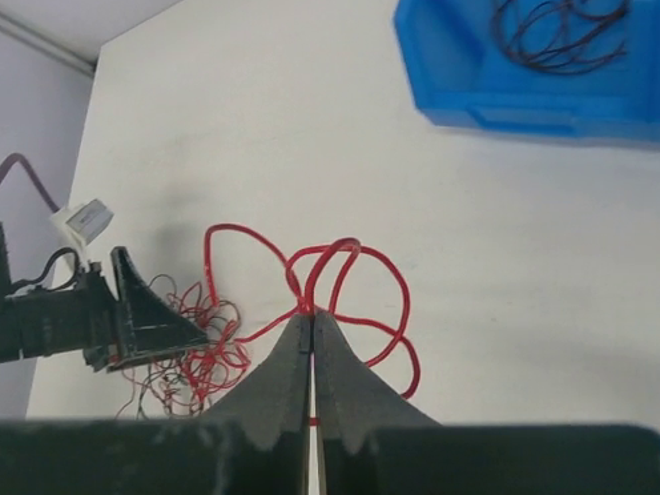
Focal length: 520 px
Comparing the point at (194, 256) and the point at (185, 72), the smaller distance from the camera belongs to the point at (194, 256).
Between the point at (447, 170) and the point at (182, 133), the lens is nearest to the point at (447, 170).
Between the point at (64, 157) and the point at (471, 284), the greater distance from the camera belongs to the point at (64, 157).
